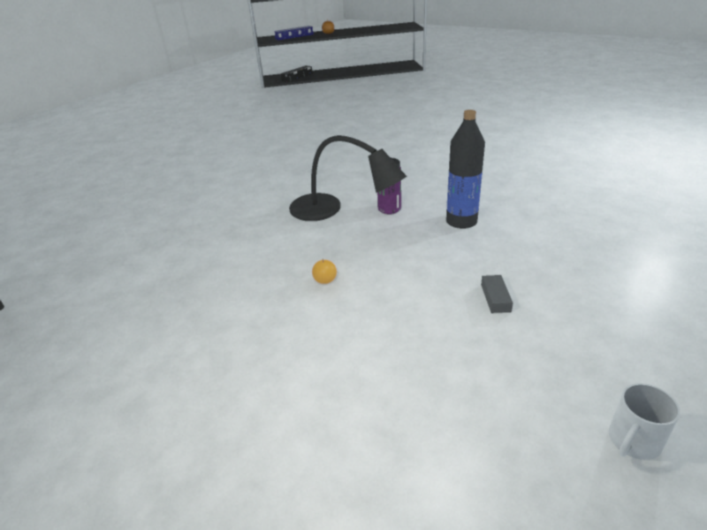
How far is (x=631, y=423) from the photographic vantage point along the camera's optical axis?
75.7cm

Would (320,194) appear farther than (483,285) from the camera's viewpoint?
Yes

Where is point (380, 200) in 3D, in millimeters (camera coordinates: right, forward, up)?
(78, 1436, 188)

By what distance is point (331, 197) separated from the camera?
152.8 centimetres

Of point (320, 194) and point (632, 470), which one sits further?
point (320, 194)

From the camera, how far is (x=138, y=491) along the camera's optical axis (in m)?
0.789

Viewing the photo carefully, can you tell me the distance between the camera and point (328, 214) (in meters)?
1.449

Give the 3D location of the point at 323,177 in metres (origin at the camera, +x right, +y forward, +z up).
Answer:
(-0.104, 1.691, 0.299)

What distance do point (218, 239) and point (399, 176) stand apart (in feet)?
1.789

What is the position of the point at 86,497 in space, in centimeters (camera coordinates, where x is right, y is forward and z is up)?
(-42.3, 78.5, -36.8)

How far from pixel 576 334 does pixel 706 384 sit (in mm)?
228

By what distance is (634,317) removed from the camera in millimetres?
1043

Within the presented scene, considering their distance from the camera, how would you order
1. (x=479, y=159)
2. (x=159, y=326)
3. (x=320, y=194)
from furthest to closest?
(x=320, y=194) > (x=479, y=159) > (x=159, y=326)

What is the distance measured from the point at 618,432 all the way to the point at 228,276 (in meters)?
0.902

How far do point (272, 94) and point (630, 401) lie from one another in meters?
2.205

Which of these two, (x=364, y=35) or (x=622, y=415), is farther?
(x=364, y=35)

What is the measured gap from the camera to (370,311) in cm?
111.0

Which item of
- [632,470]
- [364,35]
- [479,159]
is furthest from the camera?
[364,35]

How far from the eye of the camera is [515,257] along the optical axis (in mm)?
1244

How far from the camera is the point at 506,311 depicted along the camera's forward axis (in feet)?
3.530

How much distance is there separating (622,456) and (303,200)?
1.066 metres

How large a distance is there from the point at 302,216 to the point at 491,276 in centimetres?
58.2

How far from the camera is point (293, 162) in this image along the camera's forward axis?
180.3cm
